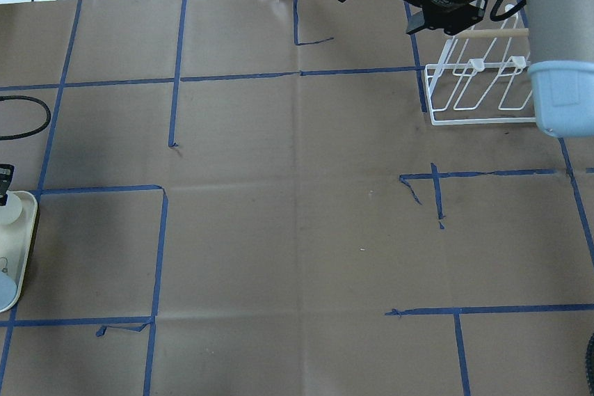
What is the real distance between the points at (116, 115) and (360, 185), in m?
0.502
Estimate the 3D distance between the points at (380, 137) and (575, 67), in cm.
62.4
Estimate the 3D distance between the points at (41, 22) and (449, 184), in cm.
94.0
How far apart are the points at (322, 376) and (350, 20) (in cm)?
71.3
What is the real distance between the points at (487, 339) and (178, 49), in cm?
80.6
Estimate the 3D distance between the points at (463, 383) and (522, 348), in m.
0.108
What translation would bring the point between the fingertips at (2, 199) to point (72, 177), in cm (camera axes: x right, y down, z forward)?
7.6, -3.8, 9.5
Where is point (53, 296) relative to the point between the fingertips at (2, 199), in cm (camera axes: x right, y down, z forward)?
8.3, 16.4, 0.8
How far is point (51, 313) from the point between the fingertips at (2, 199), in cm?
20.8
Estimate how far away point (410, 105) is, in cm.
93.9
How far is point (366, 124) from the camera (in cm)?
92.4
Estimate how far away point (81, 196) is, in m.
0.899
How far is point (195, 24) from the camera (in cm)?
104.8
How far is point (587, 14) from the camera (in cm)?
28.2
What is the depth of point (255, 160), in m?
0.906
